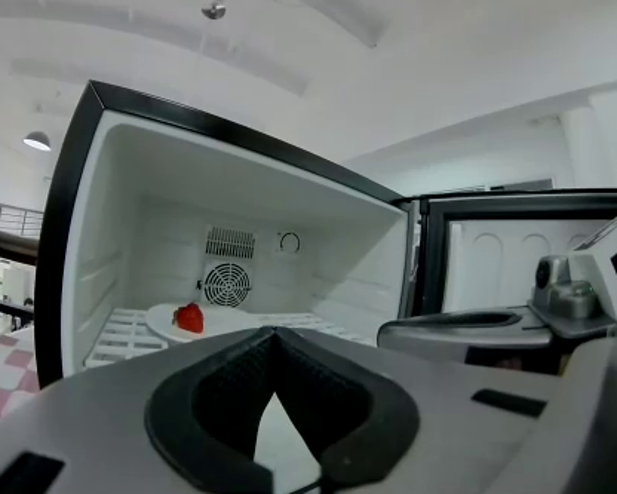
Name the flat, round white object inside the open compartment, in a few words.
a white plate
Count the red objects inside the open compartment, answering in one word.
One
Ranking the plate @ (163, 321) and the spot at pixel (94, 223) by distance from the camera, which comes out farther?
plate @ (163, 321)
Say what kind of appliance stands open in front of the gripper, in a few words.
a fridge or freezer
